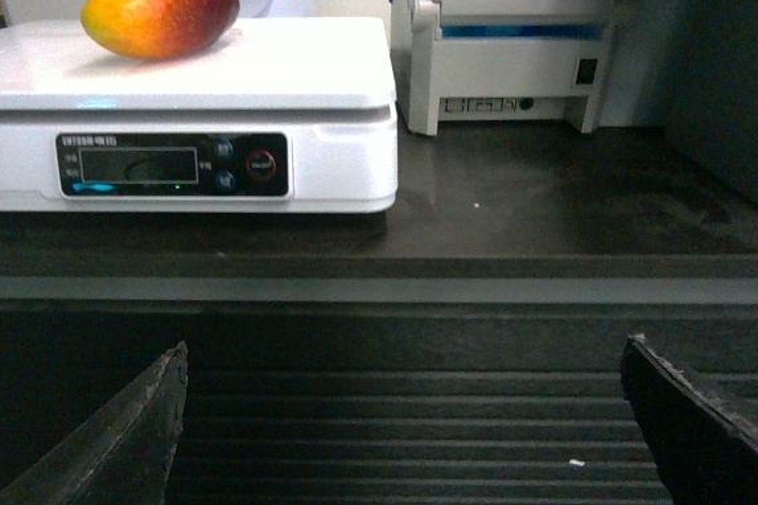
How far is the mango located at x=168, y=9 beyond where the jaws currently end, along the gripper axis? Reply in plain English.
The remaining forward travel before the fingers are even with the mango located at x=168, y=9 is 11.2 in.
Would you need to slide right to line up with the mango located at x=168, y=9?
No.
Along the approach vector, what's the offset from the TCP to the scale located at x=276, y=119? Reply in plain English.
The forward offset of the scale located at x=276, y=119 from the gripper's fingertips along the gripper's pointing direction is 8.4 in.
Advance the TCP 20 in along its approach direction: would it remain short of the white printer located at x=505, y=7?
No.
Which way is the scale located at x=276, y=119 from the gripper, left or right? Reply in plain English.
In the photo, the scale located at x=276, y=119 is found to the left of the gripper.
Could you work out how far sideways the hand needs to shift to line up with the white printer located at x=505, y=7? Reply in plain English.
The horizontal offset in the image from the tool tip to the white printer located at x=505, y=7 is 4.3 in right.
